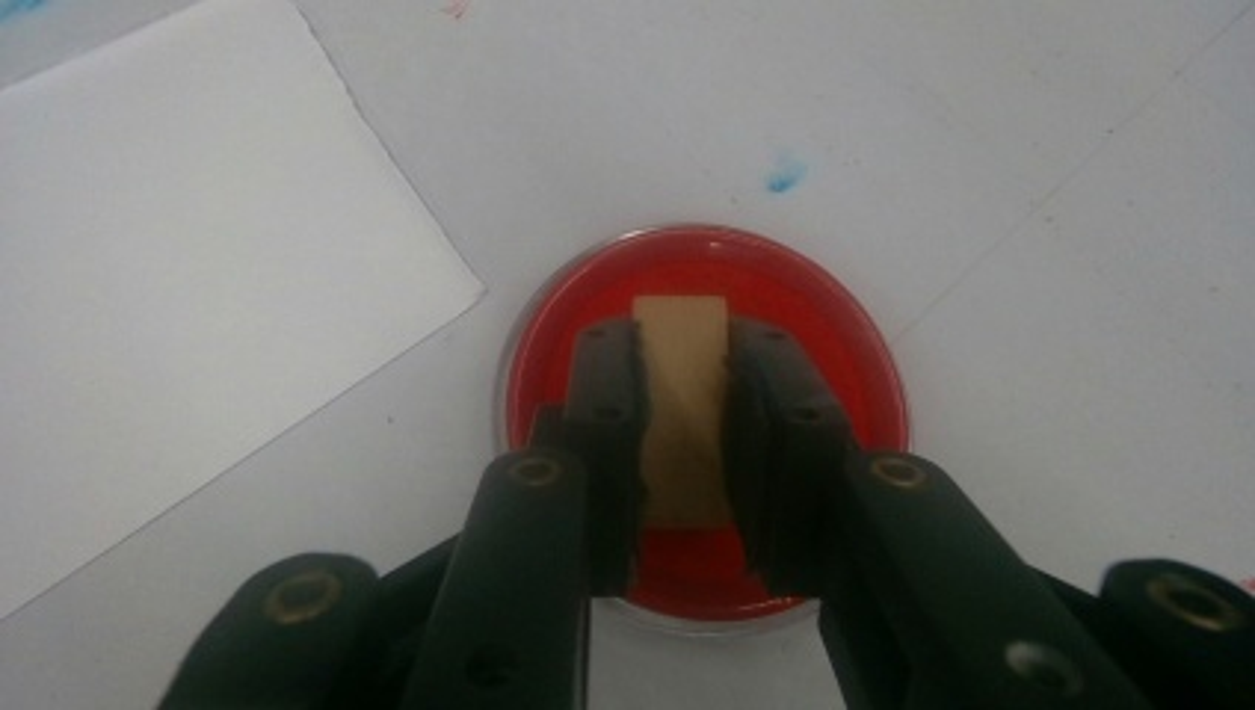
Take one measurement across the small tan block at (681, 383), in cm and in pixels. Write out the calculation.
True size ≈ 3.8 cm
Edge pixels: (680, 296), (683, 530)
Size in the image = √((683 - 680)² + (530 - 296)²) = 234 px
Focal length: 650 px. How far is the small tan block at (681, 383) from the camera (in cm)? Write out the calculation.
Depth = focal length × true size / size in the image = 650 × 3.8 / 234 = 10.6 cm
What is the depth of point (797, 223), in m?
0.153
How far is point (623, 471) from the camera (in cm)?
7.9
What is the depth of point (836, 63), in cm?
17.2
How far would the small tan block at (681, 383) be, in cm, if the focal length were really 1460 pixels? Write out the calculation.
Depth = focal length × true size / size in the image = 1460 × 3.8 / 234 = 23.7 cm
